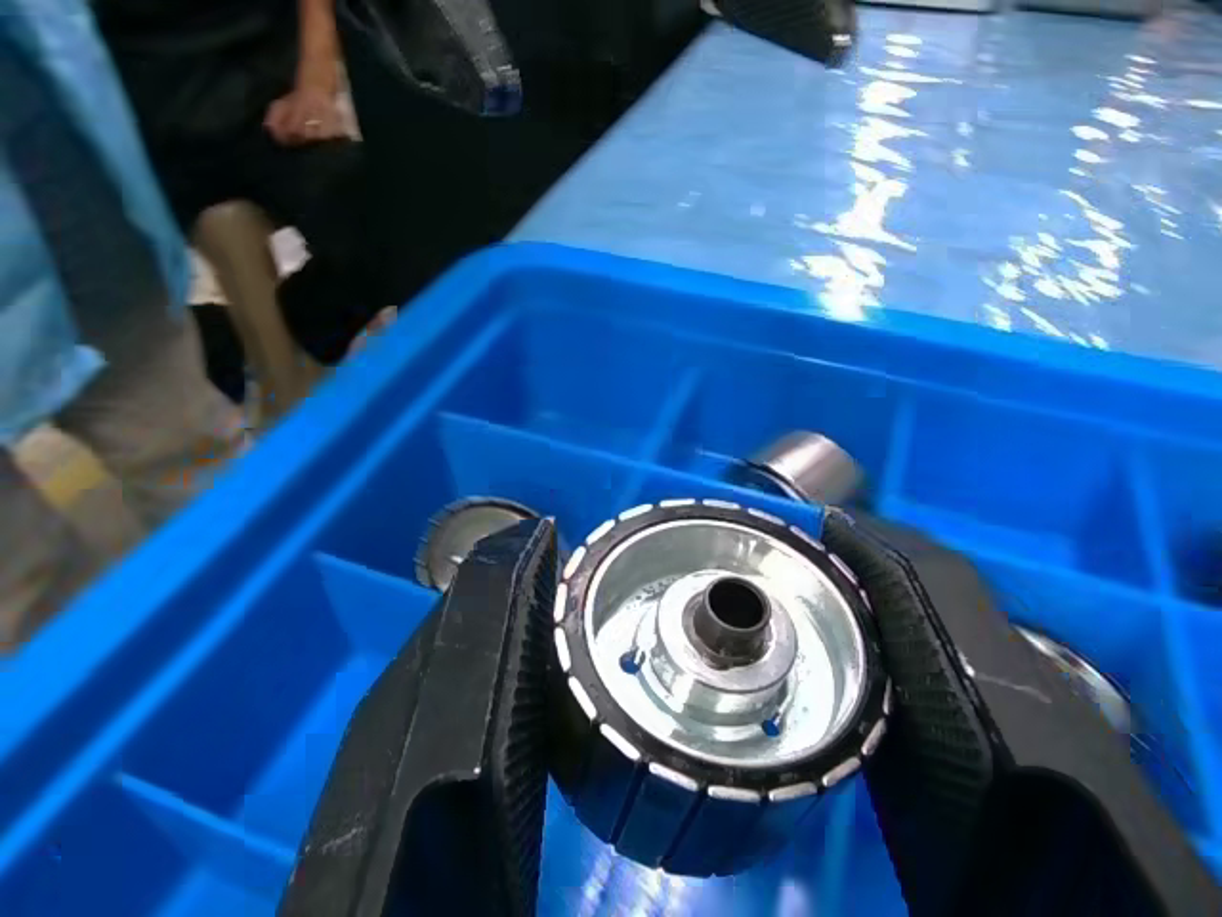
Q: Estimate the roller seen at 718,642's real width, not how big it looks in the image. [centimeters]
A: Close to 3.3 cm.
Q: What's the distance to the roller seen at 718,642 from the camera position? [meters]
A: That's 0.072 m.
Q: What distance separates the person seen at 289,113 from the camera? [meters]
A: The depth is 0.907 m.
